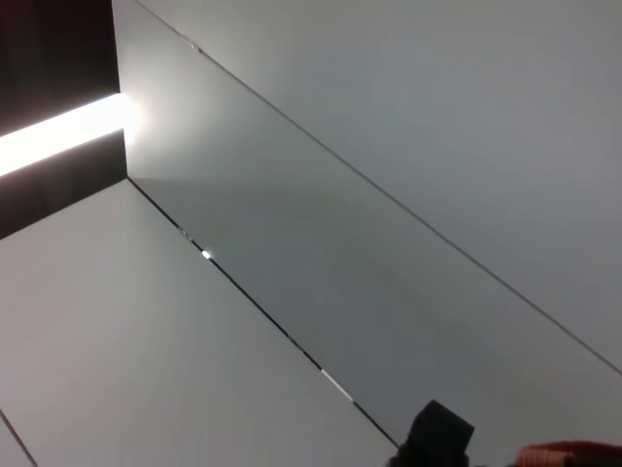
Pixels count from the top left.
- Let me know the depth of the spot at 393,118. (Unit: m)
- 0.63 m.
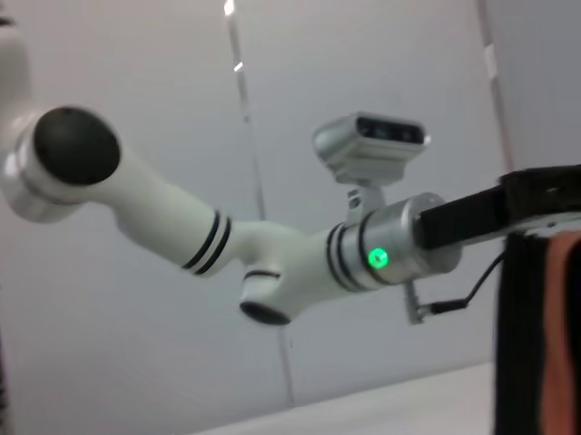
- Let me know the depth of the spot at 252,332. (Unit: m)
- 0.86 m.
